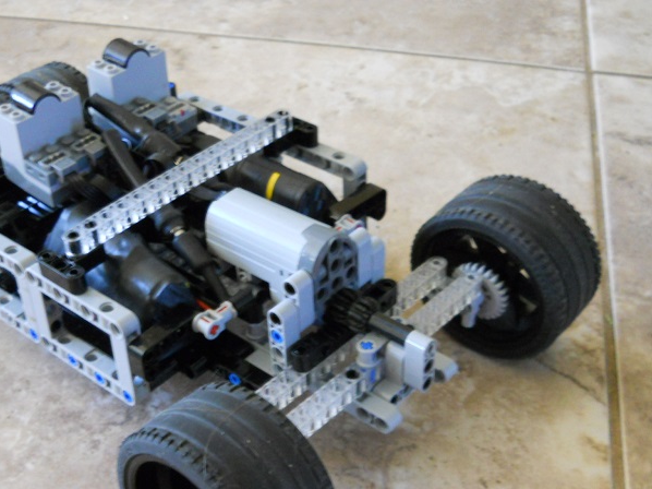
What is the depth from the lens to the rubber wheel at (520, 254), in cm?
38.5
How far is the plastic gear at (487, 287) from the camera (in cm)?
37.4
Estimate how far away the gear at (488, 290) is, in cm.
37.4
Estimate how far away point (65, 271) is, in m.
0.332
